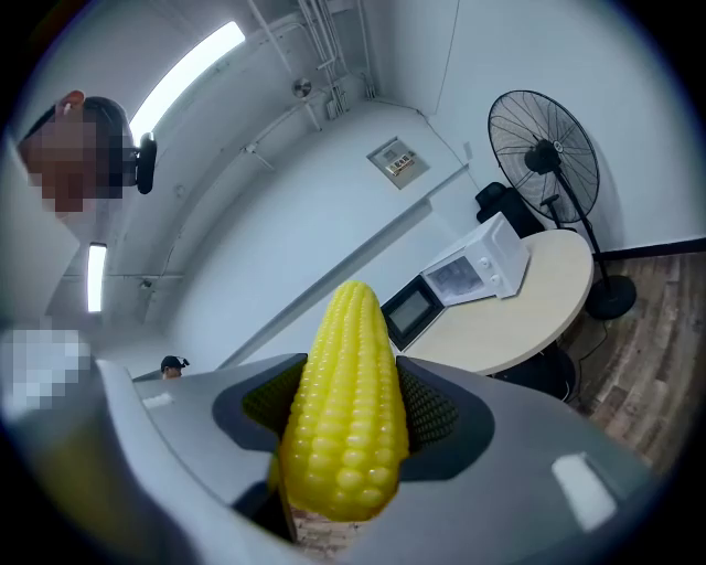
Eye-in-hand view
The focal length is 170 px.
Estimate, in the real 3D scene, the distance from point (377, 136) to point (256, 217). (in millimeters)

The actual distance between point (377, 136) and point (256, 217) is close to 1739 millimeters.

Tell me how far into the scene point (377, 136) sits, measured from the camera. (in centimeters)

The distance from the camera to point (377, 136) is 158 centimeters.

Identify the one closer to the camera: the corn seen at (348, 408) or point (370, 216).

Looking at the corn seen at (348, 408) and point (370, 216), the camera sits closer to the corn seen at (348, 408).

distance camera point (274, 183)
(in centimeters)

Looking through the camera, point (274, 183) is about 179 centimeters away.

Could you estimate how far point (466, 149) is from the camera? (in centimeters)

From the lens, point (466, 149) is about 132 centimeters away.

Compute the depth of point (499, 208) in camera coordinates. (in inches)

Point (499, 208) lies at roughly 49 inches from the camera.

